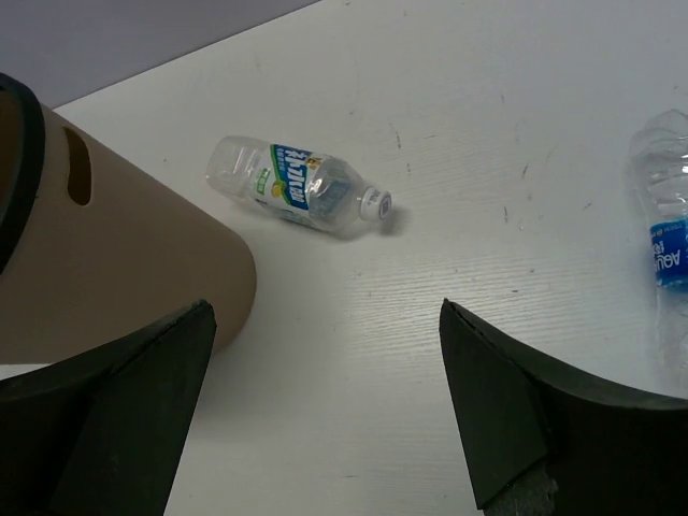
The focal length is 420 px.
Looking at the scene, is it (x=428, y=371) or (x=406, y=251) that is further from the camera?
(x=406, y=251)

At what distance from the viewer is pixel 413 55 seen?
17.78 inches

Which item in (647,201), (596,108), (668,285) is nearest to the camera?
(668,285)

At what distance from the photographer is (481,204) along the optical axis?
0.380 meters

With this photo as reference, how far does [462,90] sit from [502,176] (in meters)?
0.105

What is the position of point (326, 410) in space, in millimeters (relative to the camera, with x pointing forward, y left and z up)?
(383, 16, -133)

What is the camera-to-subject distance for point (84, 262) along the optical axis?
0.847ft

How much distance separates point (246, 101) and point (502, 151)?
1.046ft

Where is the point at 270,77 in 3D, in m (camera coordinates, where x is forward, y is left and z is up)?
(0.522, 0.092, 0.232)

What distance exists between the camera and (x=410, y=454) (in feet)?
1.135

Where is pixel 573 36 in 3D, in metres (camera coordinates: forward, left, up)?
(0.390, -0.215, 0.214)

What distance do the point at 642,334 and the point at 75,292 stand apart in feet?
1.289

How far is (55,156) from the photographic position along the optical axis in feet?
0.789

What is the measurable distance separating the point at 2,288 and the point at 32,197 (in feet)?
0.167

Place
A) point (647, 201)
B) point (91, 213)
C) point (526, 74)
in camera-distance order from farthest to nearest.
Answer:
point (526, 74), point (647, 201), point (91, 213)

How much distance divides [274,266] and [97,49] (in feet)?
1.411

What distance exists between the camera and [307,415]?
38.8 cm

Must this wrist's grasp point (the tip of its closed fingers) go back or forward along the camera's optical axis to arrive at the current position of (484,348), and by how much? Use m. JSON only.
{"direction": "back", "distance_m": 0.047}

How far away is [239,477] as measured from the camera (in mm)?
397

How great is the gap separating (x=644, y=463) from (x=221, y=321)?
38.6 cm

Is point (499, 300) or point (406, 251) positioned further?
point (406, 251)

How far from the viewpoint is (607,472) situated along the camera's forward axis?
0.058 metres

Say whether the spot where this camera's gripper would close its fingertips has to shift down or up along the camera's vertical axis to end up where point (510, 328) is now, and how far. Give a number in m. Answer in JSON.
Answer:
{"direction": "down", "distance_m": 0.036}

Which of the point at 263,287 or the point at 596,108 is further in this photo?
the point at 263,287

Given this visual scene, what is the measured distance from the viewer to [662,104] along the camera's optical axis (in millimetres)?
345

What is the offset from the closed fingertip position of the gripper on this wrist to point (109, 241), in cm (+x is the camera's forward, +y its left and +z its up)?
(12.3, 14.7, 3.2)

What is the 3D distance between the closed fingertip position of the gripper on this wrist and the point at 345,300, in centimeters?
25.6
